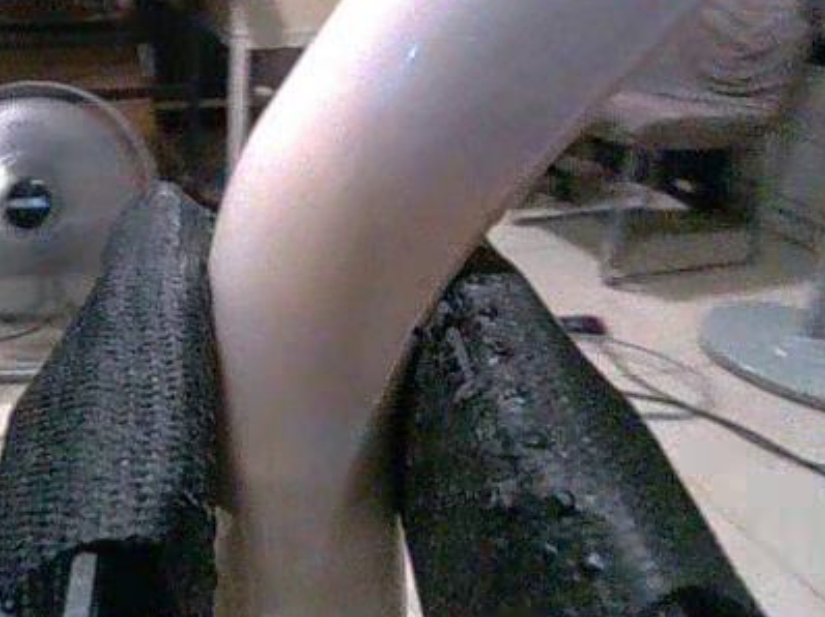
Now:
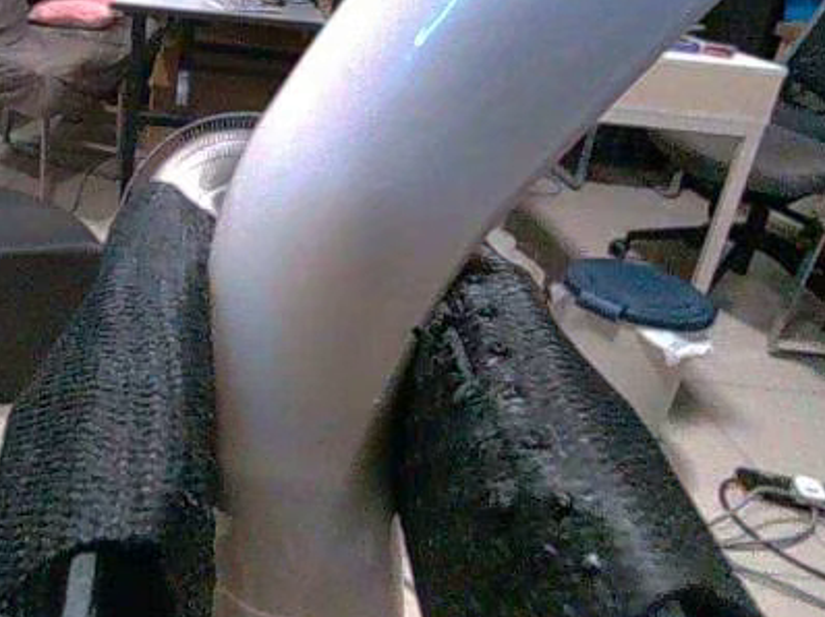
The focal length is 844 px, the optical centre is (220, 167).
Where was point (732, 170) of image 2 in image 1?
hidden
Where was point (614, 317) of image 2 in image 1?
hidden
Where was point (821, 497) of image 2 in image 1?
hidden
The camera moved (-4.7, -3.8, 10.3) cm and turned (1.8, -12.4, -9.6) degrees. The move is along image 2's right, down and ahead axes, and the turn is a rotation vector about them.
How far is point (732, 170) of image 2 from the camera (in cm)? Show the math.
Same point in image 1: hidden, so can't triangulate
Depth by eye ≈ 147.3 cm
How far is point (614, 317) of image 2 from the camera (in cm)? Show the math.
Same point in image 1: hidden, so can't triangulate
Depth by eye ≈ 130.3 cm
